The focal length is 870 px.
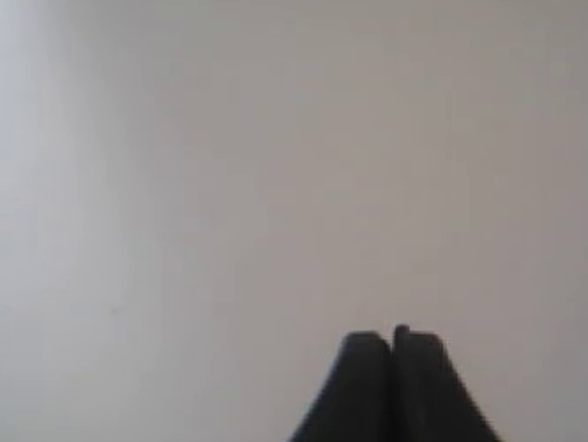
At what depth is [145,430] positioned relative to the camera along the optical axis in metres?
0.261

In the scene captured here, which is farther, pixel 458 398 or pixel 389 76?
pixel 389 76

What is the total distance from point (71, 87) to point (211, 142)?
74mm

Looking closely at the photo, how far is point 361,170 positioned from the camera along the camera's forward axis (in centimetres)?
33.0

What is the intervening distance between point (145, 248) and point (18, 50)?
0.146 meters

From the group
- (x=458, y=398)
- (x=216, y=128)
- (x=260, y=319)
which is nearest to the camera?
(x=458, y=398)

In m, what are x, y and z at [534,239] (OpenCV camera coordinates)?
(0.084, 0.007, 0.298)

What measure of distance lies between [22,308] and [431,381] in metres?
0.222

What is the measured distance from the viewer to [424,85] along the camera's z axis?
0.363 meters

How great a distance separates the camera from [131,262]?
0.307 metres

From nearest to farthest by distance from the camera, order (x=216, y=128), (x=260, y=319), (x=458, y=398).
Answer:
(x=458, y=398), (x=260, y=319), (x=216, y=128)

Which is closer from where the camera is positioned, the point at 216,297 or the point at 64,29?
the point at 216,297

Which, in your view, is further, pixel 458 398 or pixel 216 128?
pixel 216 128

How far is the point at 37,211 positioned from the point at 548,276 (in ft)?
0.603

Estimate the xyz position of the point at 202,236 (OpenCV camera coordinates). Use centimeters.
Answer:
(-3.2, 0.5, 31.3)

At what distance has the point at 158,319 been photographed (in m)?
0.289

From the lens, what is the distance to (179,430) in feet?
0.853

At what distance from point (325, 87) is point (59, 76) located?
0.382 feet

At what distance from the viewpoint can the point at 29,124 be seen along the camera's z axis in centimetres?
36.5

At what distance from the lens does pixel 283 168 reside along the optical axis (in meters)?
0.334

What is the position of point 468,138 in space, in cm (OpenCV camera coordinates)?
(6.9, -3.2, 33.7)

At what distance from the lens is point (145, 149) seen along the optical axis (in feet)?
1.144

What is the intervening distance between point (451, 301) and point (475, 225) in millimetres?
36
